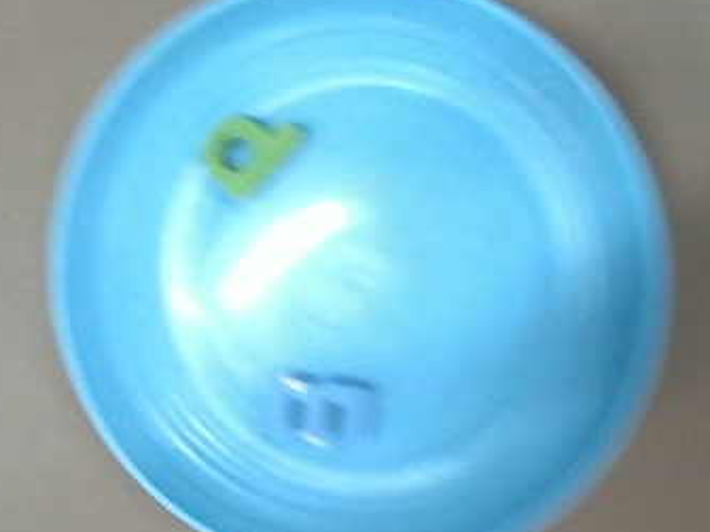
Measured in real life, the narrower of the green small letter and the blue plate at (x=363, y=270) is the green small letter.
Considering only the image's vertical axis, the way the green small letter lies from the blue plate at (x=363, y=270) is up.
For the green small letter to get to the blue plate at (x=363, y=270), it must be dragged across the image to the right.
